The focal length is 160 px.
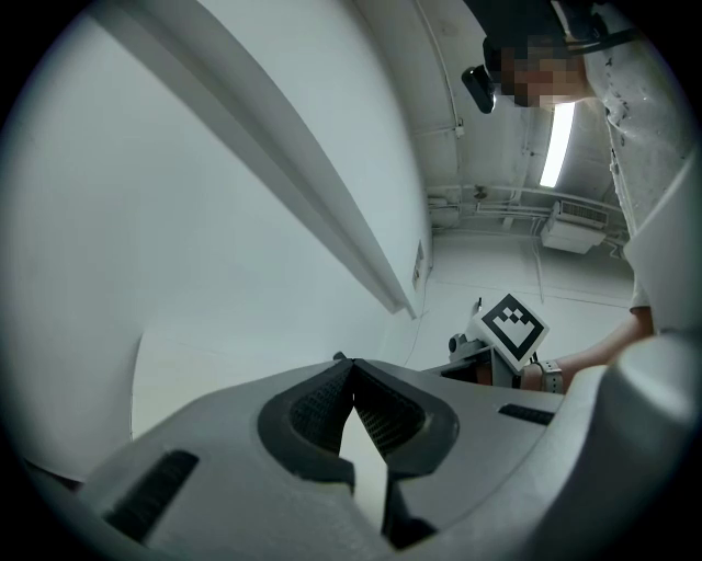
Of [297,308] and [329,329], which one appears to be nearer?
[297,308]

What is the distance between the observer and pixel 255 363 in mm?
512

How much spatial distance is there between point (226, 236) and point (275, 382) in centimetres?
49.9

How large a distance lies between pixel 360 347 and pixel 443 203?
7.324ft

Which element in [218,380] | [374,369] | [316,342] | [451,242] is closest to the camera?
[374,369]

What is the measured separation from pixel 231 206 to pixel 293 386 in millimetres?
537

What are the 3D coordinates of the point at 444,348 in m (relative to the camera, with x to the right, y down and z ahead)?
(1.138, 0.858, 1.796)

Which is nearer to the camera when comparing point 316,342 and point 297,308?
point 297,308

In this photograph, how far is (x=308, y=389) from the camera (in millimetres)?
71

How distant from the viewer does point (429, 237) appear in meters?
2.317

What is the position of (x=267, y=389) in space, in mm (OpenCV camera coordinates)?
(-41, 54, 67)

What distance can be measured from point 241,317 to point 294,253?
305 mm

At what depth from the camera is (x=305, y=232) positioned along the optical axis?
2.168 ft

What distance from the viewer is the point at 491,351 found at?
12.0cm

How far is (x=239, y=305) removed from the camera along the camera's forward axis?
46.6 cm

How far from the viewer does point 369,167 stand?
704mm

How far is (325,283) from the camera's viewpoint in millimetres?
807

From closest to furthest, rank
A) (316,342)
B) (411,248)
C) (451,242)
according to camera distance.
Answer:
1. (316,342)
2. (411,248)
3. (451,242)

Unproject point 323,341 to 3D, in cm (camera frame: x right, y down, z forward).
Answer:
(-15.4, 32.8, 83.6)

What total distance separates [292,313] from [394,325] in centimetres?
132.6

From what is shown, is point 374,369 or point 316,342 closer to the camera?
point 374,369

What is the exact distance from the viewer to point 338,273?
0.888m

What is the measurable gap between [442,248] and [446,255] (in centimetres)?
17.3
